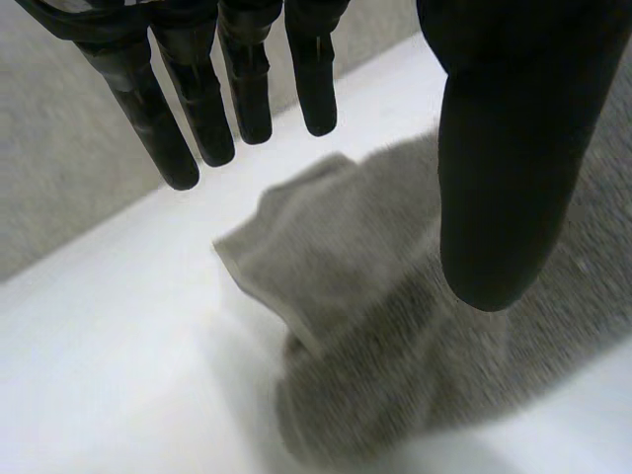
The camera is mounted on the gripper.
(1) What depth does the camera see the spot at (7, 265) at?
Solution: ~643 mm
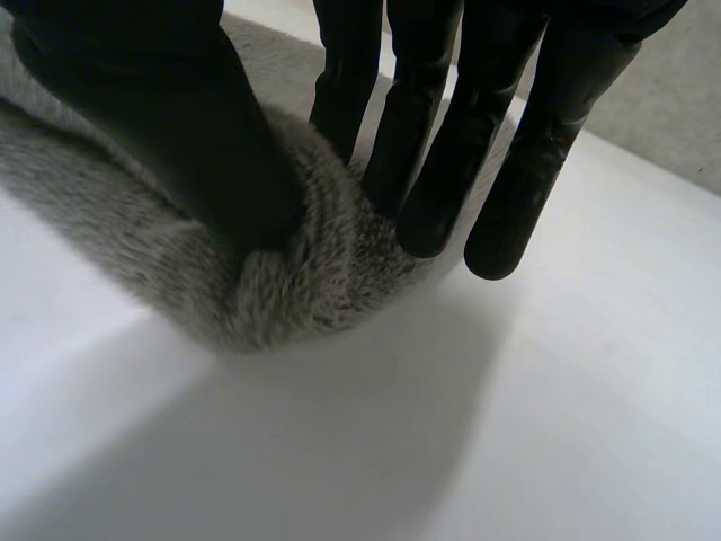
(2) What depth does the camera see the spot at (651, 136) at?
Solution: ~569 mm
